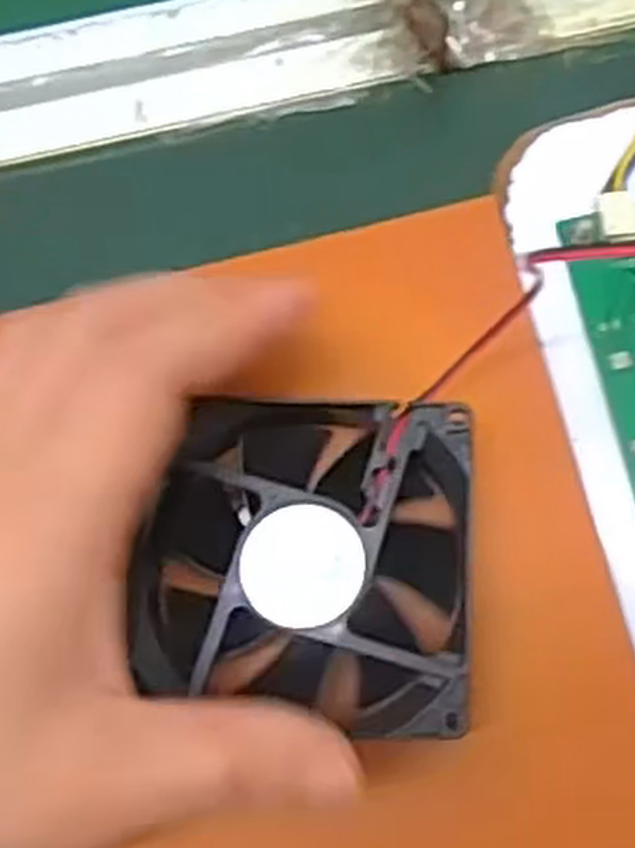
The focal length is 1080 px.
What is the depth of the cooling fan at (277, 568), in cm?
26.9
